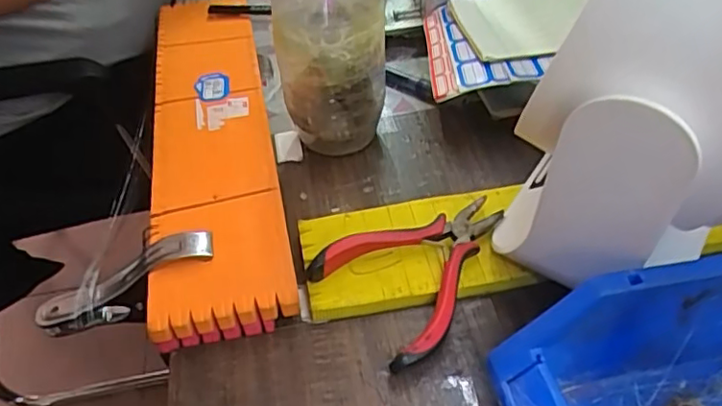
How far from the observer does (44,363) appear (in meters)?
1.319

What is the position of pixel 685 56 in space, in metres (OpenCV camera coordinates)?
(0.114, -0.052, 0.216)

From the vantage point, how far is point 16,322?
1310 mm

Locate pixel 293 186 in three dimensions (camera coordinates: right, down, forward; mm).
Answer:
(-48, -12, 429)

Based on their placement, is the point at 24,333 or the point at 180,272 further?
the point at 24,333

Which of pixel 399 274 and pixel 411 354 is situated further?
pixel 399 274

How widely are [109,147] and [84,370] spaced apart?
80.3 cm

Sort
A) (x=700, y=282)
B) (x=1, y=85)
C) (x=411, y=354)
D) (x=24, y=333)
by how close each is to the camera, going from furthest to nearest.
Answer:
(x=24, y=333) > (x=1, y=85) > (x=411, y=354) > (x=700, y=282)

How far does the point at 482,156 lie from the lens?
428mm

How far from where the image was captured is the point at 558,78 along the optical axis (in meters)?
0.243

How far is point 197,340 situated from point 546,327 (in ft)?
0.605

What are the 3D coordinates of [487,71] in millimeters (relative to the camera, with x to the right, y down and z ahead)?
(89, -93, 430)

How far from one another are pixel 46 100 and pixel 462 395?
0.598 m

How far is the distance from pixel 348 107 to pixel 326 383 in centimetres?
18.3

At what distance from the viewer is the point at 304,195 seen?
0.417 m

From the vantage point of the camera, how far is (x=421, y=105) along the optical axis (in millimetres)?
480

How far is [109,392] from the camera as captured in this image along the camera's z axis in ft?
3.637

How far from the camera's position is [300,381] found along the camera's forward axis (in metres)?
0.321

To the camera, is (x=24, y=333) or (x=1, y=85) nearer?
(x=1, y=85)

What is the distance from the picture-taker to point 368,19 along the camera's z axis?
0.381 meters

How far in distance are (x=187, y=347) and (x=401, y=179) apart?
181 mm

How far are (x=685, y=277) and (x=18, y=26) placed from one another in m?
0.708

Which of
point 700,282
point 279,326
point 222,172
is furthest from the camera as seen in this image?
point 222,172
